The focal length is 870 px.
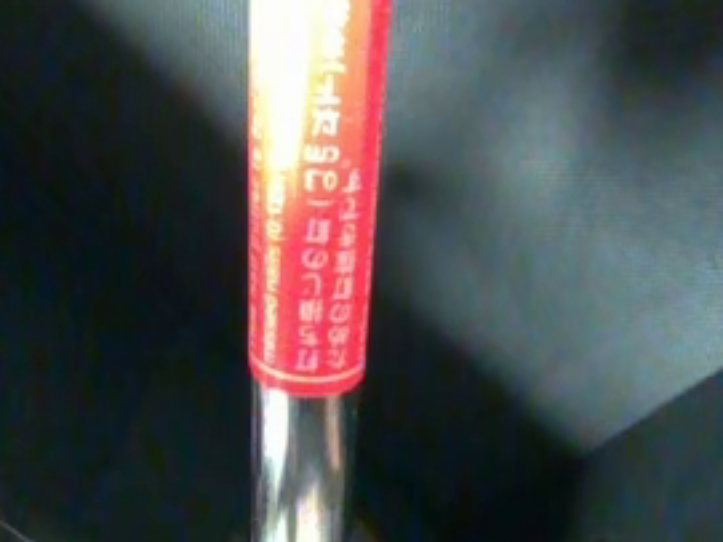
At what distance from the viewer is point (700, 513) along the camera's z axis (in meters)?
0.147

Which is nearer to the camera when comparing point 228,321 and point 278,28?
point 278,28

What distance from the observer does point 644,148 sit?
0.148 metres

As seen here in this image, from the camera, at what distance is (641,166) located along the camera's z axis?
0.489 feet

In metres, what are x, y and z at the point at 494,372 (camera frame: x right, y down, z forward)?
(0.025, 0.020, 0.170)

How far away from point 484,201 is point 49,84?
78 millimetres

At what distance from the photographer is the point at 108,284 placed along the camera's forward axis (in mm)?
154

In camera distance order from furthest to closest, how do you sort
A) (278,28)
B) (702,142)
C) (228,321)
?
(228,321), (702,142), (278,28)

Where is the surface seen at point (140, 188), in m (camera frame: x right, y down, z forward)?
(-0.041, -0.015, 0.155)

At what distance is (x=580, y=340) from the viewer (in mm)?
165

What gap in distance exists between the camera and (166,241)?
0.160 m

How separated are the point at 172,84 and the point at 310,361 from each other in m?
0.086

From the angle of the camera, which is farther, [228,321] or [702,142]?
[228,321]

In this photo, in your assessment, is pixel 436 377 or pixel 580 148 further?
pixel 436 377

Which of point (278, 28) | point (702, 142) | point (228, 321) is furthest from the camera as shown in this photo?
point (228, 321)

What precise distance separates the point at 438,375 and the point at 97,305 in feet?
0.219

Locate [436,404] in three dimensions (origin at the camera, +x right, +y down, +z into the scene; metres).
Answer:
(0.014, 0.027, 0.174)

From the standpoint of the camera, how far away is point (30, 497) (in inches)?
4.39

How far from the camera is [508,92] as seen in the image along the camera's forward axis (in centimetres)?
14.5

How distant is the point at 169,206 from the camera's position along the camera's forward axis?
0.157 m

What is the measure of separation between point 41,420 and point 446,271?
0.076 m

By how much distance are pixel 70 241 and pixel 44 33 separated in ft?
0.119

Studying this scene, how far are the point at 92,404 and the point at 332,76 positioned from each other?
0.082 meters
